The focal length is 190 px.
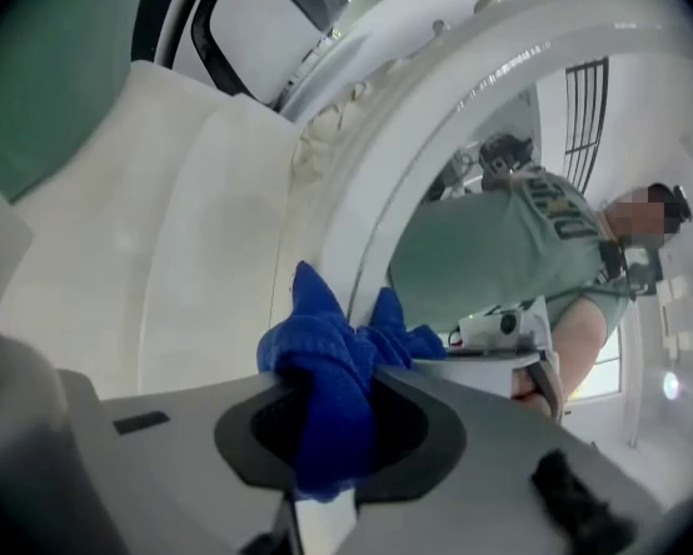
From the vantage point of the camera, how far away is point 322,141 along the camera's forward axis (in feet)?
0.543

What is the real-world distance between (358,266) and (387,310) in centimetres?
4.0

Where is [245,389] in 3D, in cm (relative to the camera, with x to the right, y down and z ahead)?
(-4.1, 4.7, 6.6)

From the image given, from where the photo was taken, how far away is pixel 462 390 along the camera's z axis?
0.218 feet

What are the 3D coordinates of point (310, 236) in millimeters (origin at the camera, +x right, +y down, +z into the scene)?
(-25, -29, 132)

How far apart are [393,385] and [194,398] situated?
83 millimetres

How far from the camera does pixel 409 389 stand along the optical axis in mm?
74

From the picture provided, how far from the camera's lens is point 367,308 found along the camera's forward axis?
146mm

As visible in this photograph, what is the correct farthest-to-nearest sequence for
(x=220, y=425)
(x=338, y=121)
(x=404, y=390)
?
(x=338, y=121) → (x=404, y=390) → (x=220, y=425)

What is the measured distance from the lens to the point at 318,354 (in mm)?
85

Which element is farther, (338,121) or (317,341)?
(338,121)

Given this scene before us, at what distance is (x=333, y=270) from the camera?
0.124 metres

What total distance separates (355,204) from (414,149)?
5.6 centimetres

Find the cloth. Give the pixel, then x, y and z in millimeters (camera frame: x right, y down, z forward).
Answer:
(329, 356), at (-8, 37, 85)

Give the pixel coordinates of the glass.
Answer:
[504,244]

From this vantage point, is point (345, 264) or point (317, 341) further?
point (345, 264)

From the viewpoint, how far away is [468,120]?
100 mm

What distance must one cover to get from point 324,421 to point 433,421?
0.052 m

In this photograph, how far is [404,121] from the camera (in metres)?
0.098
